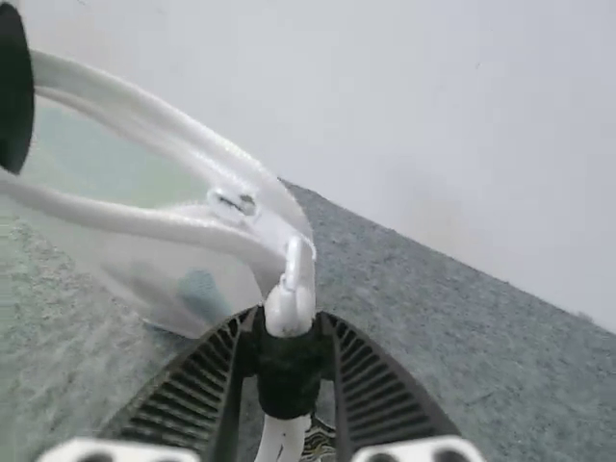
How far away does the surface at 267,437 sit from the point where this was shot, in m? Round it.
0.13 meters

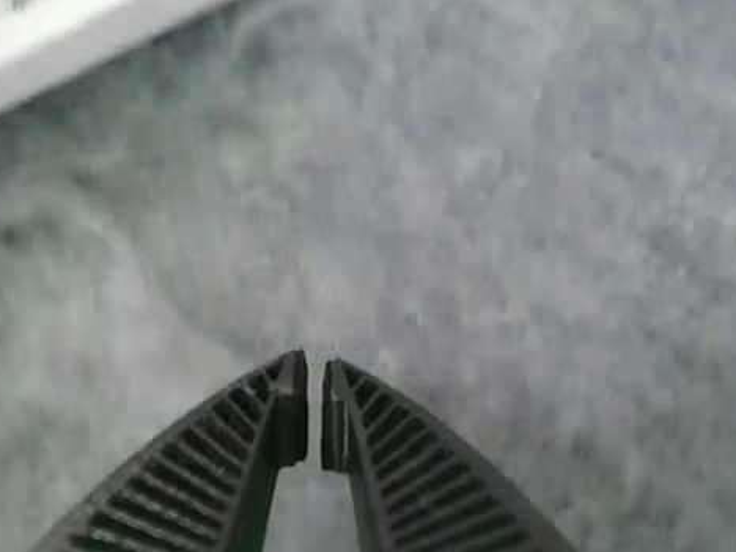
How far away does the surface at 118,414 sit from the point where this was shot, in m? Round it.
0.16 meters

